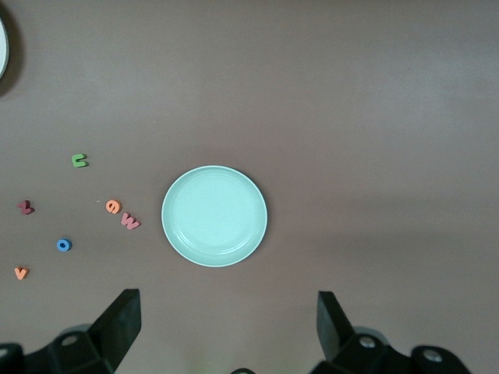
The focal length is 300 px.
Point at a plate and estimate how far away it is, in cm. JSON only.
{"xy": [214, 210], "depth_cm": 58.5}
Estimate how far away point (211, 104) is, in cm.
55.1
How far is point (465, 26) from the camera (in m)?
0.52
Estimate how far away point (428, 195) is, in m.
0.58
